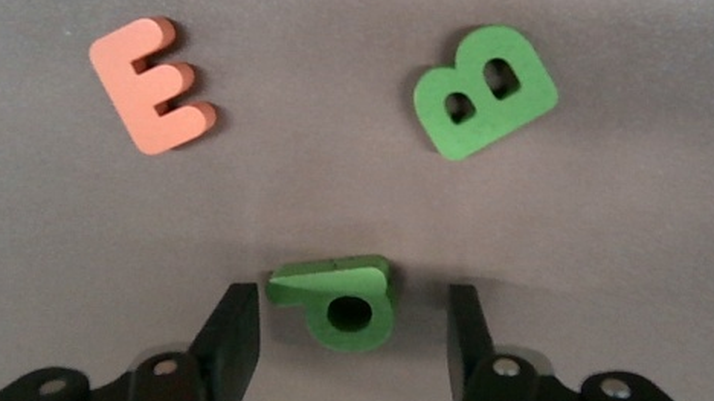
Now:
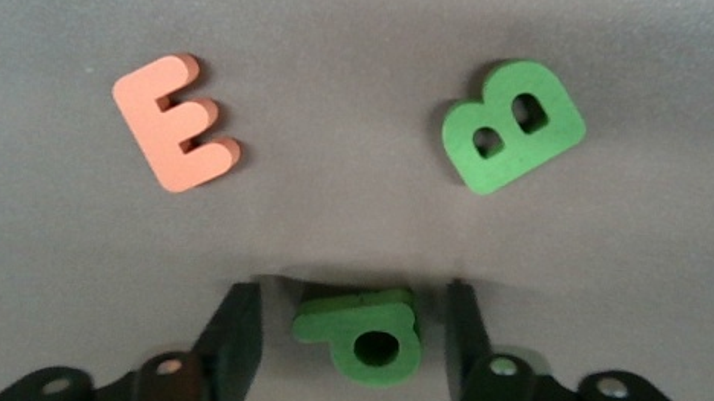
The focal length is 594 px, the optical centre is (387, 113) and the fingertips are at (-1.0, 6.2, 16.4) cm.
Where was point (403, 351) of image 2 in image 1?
[376, 317]
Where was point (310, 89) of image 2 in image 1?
[285, 54]
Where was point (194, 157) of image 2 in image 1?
[169, 120]
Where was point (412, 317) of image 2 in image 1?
[385, 283]
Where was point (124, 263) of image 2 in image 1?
[104, 225]
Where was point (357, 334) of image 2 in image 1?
[331, 298]
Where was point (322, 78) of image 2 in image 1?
[297, 43]
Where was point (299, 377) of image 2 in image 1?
[282, 353]
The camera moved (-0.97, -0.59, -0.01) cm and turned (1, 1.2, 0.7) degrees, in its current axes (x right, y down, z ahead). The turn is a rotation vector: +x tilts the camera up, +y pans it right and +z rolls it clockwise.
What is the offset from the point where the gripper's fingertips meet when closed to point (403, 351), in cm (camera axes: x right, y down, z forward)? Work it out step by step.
Match in image 1: (376, 317)
Lens distortion: small
Without the rotation = (376, 317) rotated by (-1, -1.2, -0.7) degrees = (366, 329)
Disparity in x = 366 − 403 = -37 px
Pixels from centre = 366 − 387 = -21 px
Depth = (focal length × move right − pixels from centre × move ahead) ÷ disparity = (594 × (-0.97) − (-21) × (-0.01)) ÷ (-37) = (-576.18 − 0.21) ÷ (-37) = -576.39 ÷ (-37) = 15.6 cm
Right of the camera = (x − centre x) × depth ÷ focal length = (403 − 387) × 15.6 ÷ 594 = 0.4 cm
Down from the camera = (y − centre y) × depth ÷ focal length = (351 − 113) × 15.6 ÷ 594 = 6.3 cm
From the fingertips = (right, down, depth) − fingertips = (0.4, 6.3, 15.6) − (-1.0, 6.2, 16.4) = (1.4, 0.1, -0.8) cm
Between the fingers? yes
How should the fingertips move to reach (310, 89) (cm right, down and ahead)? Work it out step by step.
Match in image 1: (285, 54)
Lens distortion: small
Without the rotation = (285, 54) rotated by (-1, -1.2, -0.7) degrees = (272, 66)
Disparity in x = 272 − 310 = -38 px
Pixels from centre = 272 − 387 = -115 px
Depth = (focal length × move right − pixels from centre × move ahead) ÷ disparity = (594 × (-0.97) − (-115) × (-0.01)) ÷ (-38) = (-576.18 − 1.15) ÷ (-38) = -577.33 ÷ (-38) = 15.2 cm
Right of the camera = (x − centre x) × depth ÷ focal length = (310 − 387) × 15.2 ÷ 594 = -2.0 cm
Down from the camera = (y − centre y) × depth ÷ focal length = (89 − 113) × 15.2 ÷ 594 = -0.6 cm
From the fingertips = (right, down, depth) − fingertips = (-2.0, -0.6, 15.2) − (-1.0, 6.2, 16.4) = (-1.0, -6.8, -1.2) cm
Between the fingers? no
